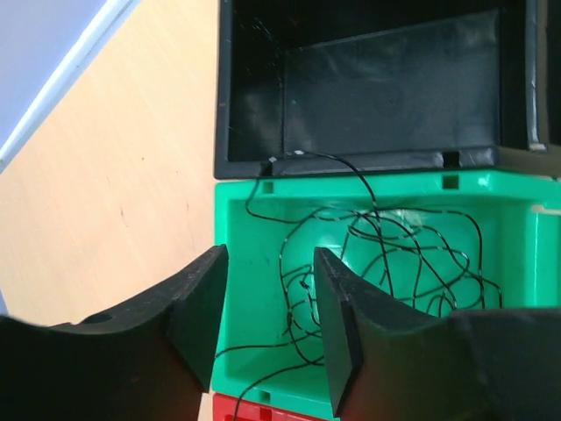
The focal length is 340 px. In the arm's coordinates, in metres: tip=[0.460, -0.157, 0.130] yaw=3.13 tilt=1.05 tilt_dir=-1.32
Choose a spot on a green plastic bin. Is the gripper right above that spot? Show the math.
Green plastic bin: at (514, 208)
Going straight down, the gripper lands at: (335, 251)
Offset right in the picture ≈ 0.105 m
Offset up in the picture ≈ 0.021 m
Picture right, in the arm's axes = (cos(yaw), sin(yaw)) = (cos(3.13), sin(3.13)) = (-1.000, 0.012)
Picture up, in the arm's axes = (-sin(yaw), cos(yaw)) = (-0.012, -1.000)
Move = offset right × picture right + offset up × picture up = 0.105 × (-1.000, 0.012) + 0.021 × (-0.012, -1.000) = (-0.105, -0.020) m
Target = tip + move = (0.460, -0.157) + (-0.105, -0.020) = (0.355, -0.177) m
Length of the move = √((-0.105)² + (-0.020)²) = 0.107 m
Lined up (within 0.02 m)? 0.107 ≥ 0.02, so no
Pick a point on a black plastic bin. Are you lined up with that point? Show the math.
Black plastic bin: at (398, 85)
Going straight down, the gripper lands at: (335, 251)
Offset right in the picture ≈ 0.049 m
Offset up in the picture ≈ 0.111 m
Picture right, in the arm's axes = (cos(yaw), sin(yaw)) = (cos(3.13), sin(3.13)) = (-1.000, 0.012)
Picture up, in the arm's axes = (-sin(yaw), cos(yaw)) = (-0.012, -1.000)
Move = offset right × picture right + offset up × picture up = 0.049 × (-1.000, 0.012) + 0.111 × (-0.012, -1.000) = (-0.050, -0.110) m
Target = tip + move = (0.460, -0.157) + (-0.050, -0.110) = (0.410, -0.267) m
Length of the move = √((-0.050)² + (-0.110)²) = 0.121 m
Lined up (within 0.02 m)? 0.121 ≥ 0.02, so no
